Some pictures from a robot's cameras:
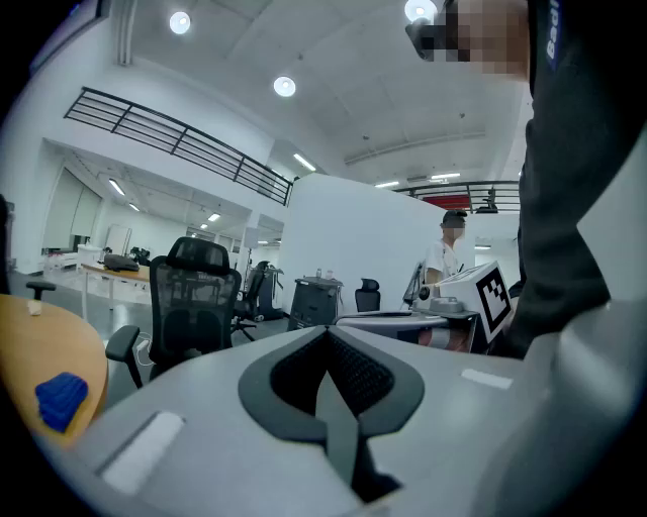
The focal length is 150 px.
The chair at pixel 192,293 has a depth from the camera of 2 ft.
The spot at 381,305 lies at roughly 7 ft from the camera.
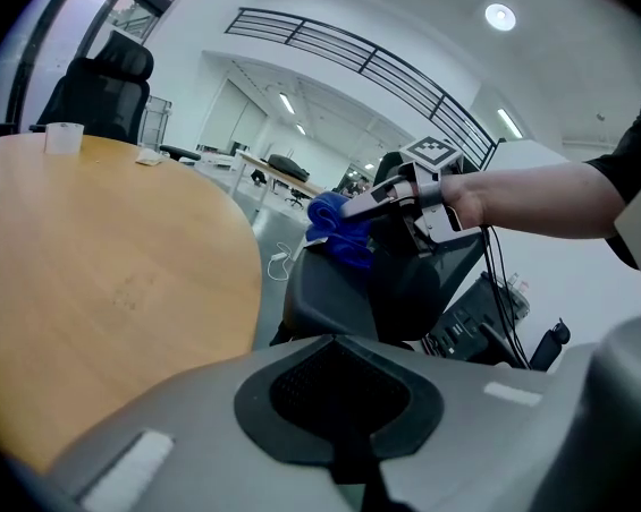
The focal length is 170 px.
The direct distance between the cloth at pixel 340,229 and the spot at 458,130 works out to 14 ft.
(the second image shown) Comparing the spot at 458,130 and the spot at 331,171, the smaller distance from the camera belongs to the spot at 458,130.
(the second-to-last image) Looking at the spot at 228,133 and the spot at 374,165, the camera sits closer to the spot at 228,133.
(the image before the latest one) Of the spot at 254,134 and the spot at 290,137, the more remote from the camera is the spot at 290,137.
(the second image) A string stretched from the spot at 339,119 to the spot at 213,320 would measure 16 ft.
